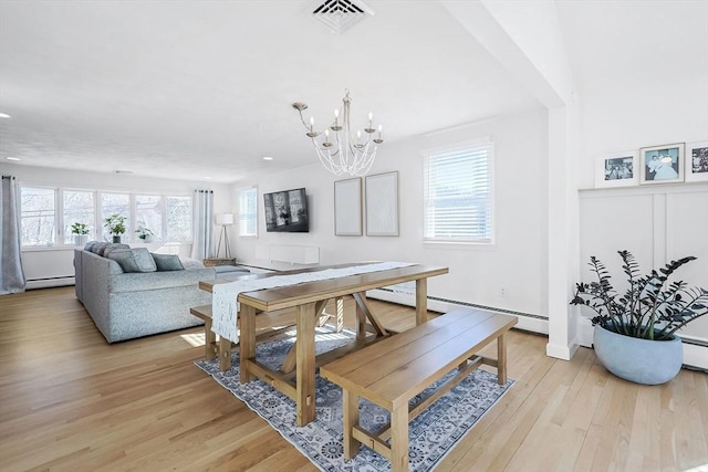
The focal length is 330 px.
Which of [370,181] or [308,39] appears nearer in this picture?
[308,39]

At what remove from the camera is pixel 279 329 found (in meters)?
2.95

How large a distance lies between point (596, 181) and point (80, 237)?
325 inches

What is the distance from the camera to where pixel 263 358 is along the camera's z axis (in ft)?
9.14

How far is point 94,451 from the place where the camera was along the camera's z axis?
1660 millimetres

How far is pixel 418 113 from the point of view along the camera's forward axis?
11.0ft

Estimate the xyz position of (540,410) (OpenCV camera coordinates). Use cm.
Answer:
(112, 105, 198)

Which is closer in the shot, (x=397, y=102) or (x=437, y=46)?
(x=437, y=46)

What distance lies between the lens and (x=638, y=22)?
2.23 meters

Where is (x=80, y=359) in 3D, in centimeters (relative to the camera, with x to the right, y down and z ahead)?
(-234, 106, 281)

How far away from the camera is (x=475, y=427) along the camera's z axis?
1827 millimetres

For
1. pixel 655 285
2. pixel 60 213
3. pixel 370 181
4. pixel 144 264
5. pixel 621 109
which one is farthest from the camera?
pixel 60 213

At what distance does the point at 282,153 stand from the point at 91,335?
328 centimetres

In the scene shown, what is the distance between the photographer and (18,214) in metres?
5.80

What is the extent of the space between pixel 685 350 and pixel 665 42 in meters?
2.28

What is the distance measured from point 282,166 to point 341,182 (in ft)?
4.77

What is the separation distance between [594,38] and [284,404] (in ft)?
11.1

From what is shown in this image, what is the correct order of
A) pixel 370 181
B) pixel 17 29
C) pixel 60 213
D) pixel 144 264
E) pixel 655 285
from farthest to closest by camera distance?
pixel 60 213 → pixel 370 181 → pixel 144 264 → pixel 655 285 → pixel 17 29

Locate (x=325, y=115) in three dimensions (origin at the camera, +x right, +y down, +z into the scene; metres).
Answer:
(-0.29, -1.24, 3.37)

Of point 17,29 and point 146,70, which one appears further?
point 146,70

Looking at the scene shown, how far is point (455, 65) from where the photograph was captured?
239 cm

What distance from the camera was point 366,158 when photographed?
187 inches

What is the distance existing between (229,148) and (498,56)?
3940mm
